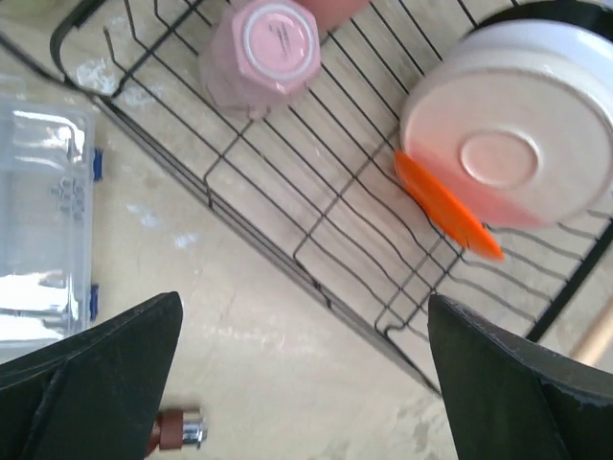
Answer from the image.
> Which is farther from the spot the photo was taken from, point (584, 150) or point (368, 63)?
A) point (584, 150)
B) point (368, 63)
B) point (368, 63)
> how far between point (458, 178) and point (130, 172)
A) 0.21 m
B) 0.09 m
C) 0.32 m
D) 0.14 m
C) 0.32 m
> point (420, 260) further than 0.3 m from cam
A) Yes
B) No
A) Yes
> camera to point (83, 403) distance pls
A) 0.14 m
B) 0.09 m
B) 0.09 m
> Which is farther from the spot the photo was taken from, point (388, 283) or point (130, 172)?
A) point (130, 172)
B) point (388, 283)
B) point (388, 283)
